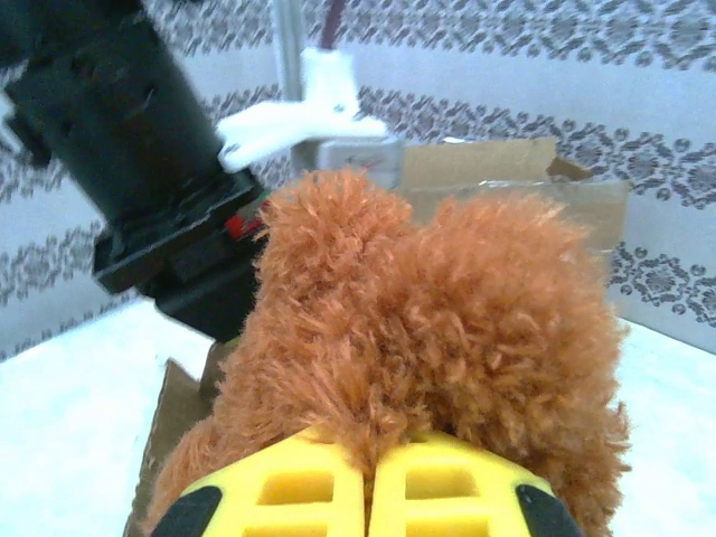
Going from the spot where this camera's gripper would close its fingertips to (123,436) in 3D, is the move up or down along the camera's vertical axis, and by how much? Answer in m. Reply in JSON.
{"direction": "down", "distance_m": 0.137}

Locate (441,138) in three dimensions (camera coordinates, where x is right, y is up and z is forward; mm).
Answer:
(125, 204, 662)

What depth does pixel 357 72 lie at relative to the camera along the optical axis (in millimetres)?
716

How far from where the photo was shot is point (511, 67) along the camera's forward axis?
549mm

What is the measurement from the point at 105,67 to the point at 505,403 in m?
0.147

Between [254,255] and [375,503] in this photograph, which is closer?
[375,503]

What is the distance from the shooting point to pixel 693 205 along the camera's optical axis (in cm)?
47.7

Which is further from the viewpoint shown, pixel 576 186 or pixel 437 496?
pixel 576 186

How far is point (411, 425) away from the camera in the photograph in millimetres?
76

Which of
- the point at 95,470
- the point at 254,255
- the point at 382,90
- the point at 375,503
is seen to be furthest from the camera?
the point at 382,90

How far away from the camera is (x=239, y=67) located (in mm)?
724

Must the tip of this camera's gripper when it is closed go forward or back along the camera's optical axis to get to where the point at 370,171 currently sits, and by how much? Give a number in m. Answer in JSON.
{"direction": "forward", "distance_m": 0.097}

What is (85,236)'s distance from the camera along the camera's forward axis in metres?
0.646

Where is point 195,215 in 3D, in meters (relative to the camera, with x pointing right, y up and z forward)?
(-0.059, 0.021, 0.158)

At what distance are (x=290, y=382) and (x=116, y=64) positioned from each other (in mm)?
118

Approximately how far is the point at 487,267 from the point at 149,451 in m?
0.194

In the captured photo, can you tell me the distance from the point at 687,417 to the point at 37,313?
0.833 metres

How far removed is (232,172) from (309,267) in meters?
0.087

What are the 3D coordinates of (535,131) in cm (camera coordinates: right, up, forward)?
(22.7, 18.2, 56.2)

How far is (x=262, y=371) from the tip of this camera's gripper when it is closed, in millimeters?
26

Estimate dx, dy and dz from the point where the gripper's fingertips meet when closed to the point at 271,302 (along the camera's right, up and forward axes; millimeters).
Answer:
(-21, 28, 11)

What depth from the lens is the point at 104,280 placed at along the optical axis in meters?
0.142

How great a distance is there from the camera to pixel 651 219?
20.14 inches

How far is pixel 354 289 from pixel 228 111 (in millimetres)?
741

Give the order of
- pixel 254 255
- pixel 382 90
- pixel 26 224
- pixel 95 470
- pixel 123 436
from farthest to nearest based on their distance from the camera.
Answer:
pixel 382 90 → pixel 26 224 → pixel 123 436 → pixel 95 470 → pixel 254 255

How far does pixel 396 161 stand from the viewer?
19.4 centimetres
